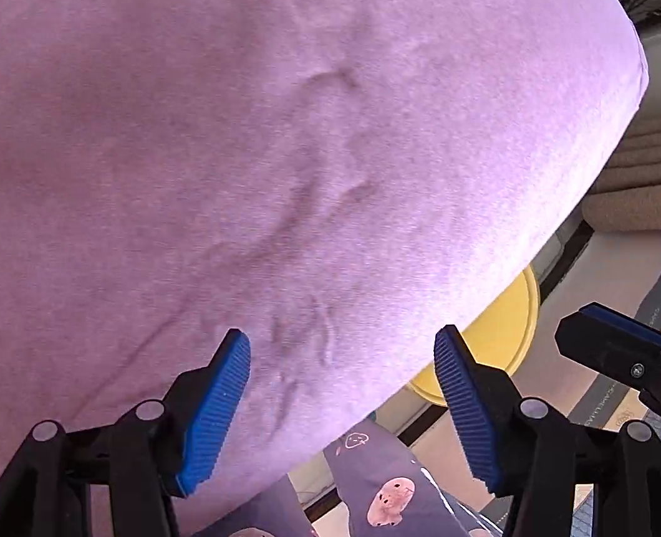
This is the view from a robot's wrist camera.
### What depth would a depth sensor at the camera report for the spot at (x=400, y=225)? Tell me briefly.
From where the picture was taken, the spot at (x=400, y=225) is about 0.232 m away.

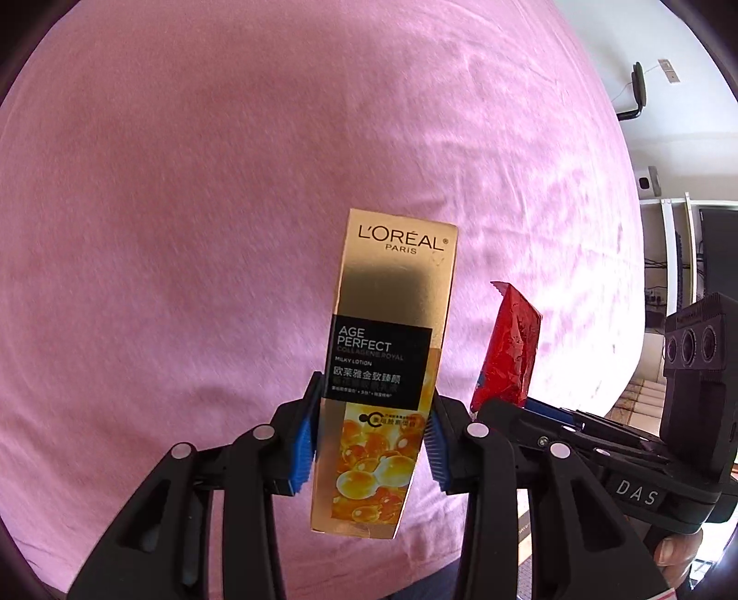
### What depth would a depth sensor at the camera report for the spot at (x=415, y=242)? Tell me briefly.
From where the picture was taken, the spot at (x=415, y=242) is about 0.086 m away.

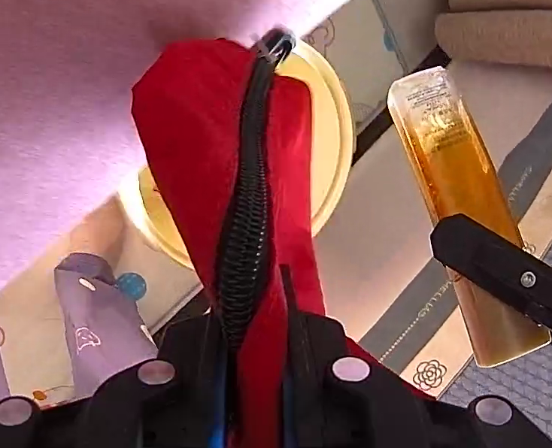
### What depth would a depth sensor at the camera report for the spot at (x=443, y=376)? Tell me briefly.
From where the picture was taken, the spot at (x=443, y=376) is about 0.481 m away.

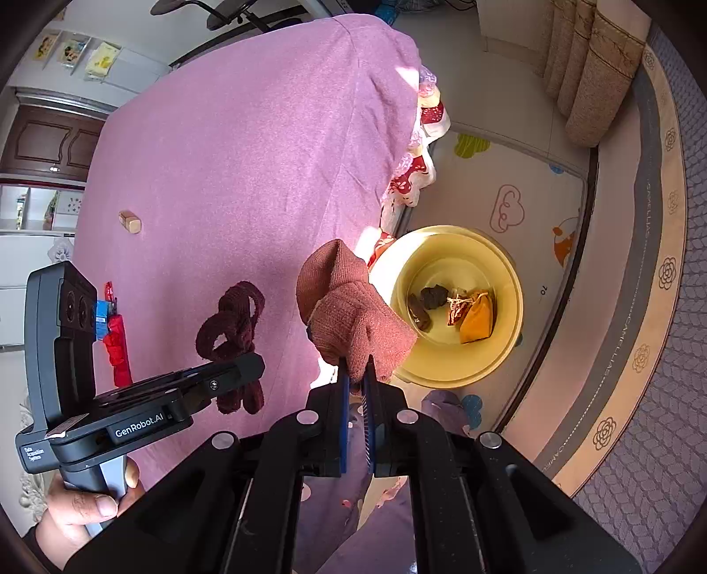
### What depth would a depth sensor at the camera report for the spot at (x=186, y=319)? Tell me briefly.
From where the picture was taken, the spot at (x=186, y=319) is about 0.342 m away.

